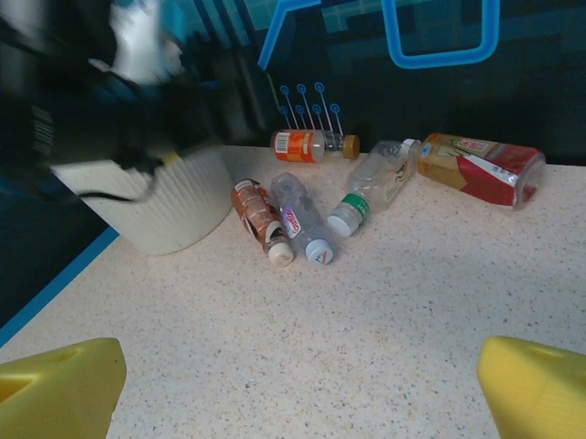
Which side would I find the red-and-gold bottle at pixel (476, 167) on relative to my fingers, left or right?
Pretty sure it's right.
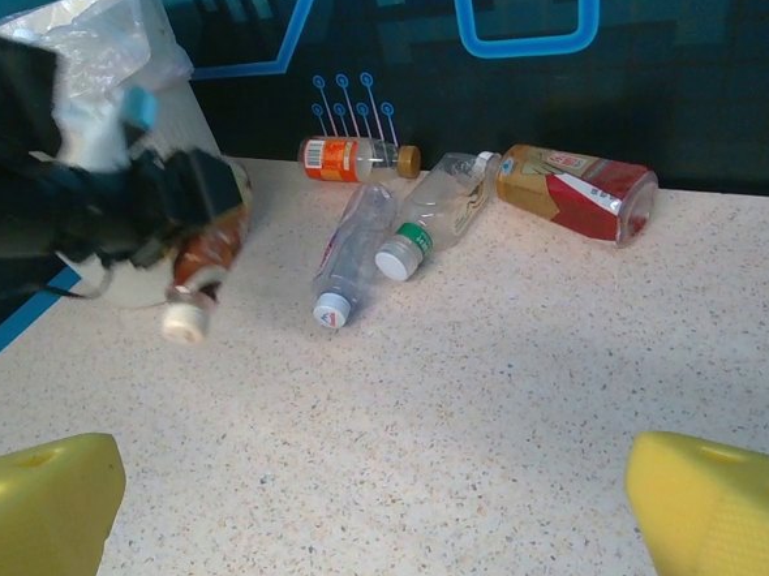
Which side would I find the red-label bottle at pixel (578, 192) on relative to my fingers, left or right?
Pretty sure it's right.
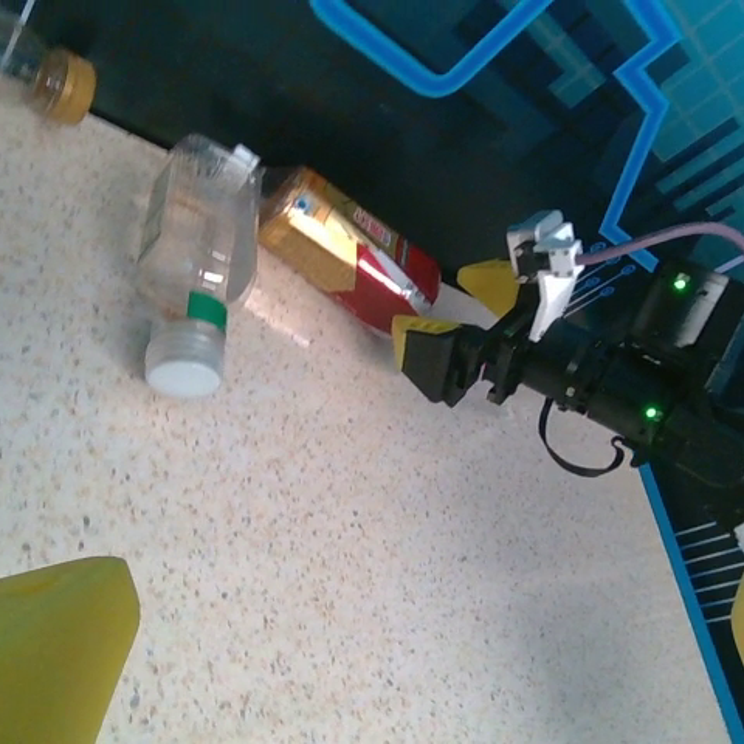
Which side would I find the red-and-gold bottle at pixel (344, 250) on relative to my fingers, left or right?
Pretty sure it's left.
